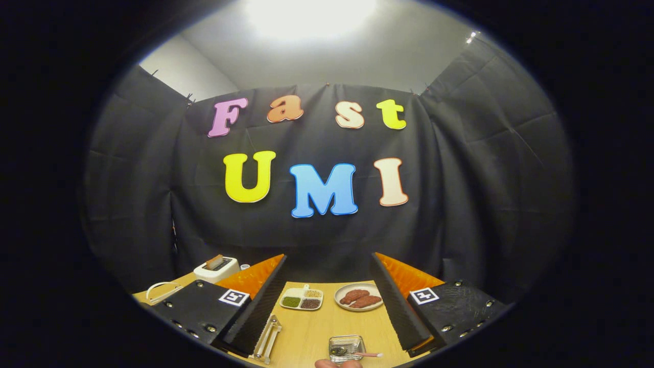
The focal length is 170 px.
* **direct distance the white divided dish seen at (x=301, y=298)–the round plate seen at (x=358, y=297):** 21.6 centimetres.
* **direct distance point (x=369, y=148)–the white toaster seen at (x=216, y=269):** 95.7 centimetres.
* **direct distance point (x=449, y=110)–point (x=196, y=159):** 153.6 centimetres.
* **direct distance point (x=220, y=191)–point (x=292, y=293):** 67.2 centimetres.
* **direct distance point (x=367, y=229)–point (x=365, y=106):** 81.5 centimetres.
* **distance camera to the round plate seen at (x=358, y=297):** 50.1 centimetres.
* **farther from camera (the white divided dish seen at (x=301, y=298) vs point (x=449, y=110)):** Point (x=449, y=110).
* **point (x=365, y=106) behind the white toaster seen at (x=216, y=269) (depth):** 44.4 centimetres.
